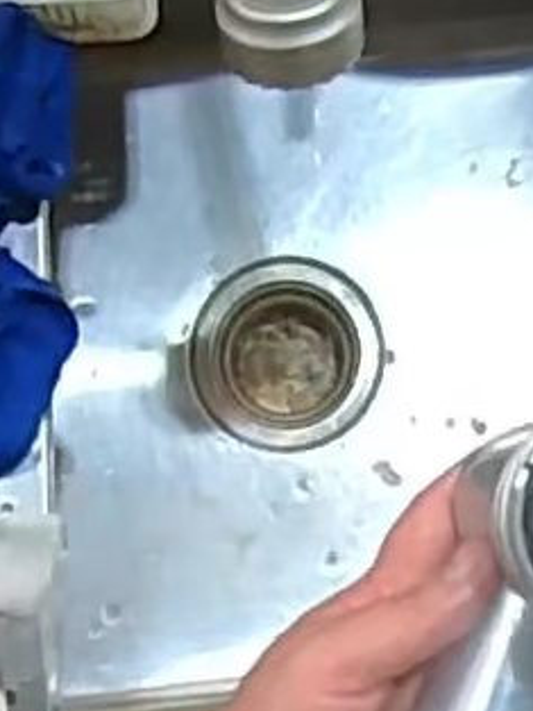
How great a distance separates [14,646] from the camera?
1.987 ft

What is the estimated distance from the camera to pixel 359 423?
80.2cm

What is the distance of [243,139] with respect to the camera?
83.5 cm

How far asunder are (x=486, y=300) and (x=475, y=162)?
86 mm

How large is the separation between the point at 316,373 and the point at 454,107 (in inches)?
7.35

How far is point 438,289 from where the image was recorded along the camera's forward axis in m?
0.814

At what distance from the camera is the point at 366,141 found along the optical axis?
0.831m

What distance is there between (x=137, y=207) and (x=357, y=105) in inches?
5.89

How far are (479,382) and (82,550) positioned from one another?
0.805ft

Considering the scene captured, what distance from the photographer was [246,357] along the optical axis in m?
0.863

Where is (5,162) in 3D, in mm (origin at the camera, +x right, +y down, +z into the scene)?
(-112, -83, 591)

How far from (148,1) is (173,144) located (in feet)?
0.688

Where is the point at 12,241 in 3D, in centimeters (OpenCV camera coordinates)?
(-11.5, -5.2, 62.9)

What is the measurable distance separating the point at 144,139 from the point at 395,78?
0.161 meters

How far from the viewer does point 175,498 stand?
0.803m

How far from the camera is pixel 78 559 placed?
2.624 ft

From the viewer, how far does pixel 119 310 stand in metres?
0.823

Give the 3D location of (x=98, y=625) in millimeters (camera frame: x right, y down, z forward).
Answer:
(-92, 147, 794)
